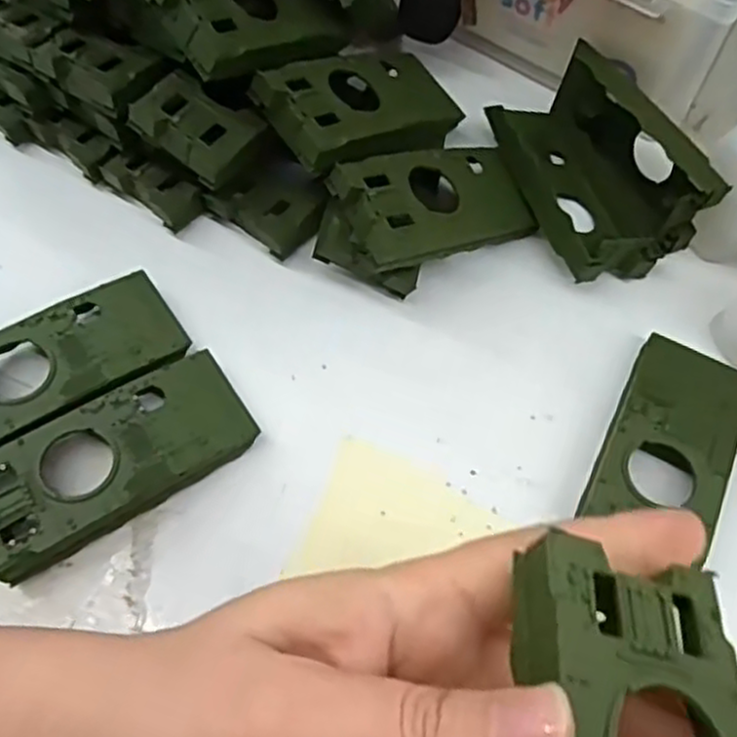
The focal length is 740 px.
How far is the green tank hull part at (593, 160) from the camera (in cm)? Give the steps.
Endpoints: (563, 77), (686, 246)
Real size ~ 9.9 cm
Apparent size = sqrt((686 - 563)**2 + (246 - 77)**2) = 209 px
Distance = focal length * real size / apparent size = 740 * 9.9 / 209 = 35.1 cm
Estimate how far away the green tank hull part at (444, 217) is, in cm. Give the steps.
Endpoints: (348, 224), (514, 180)
Real size ~ 7.6 cm
Apparent size = sqrt((514 - 348)**2 + (224 - 180)**2) = 172 px
Distance = focal length * real size / apparent size = 740 * 7.6 / 172 = 32.7 cm
